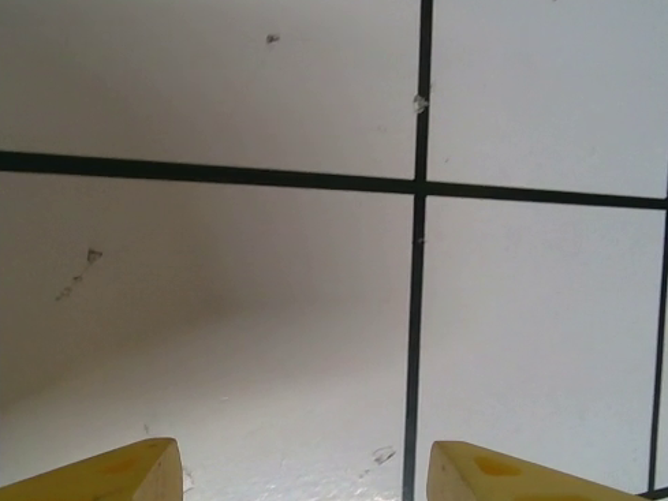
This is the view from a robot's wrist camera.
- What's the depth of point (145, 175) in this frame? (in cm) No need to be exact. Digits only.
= 11
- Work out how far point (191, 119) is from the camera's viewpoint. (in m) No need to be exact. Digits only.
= 0.12
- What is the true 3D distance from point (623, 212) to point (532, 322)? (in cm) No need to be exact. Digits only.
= 5
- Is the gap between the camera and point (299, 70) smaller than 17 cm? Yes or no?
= yes
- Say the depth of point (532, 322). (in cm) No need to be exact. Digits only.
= 16
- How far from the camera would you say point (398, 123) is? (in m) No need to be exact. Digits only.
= 0.14
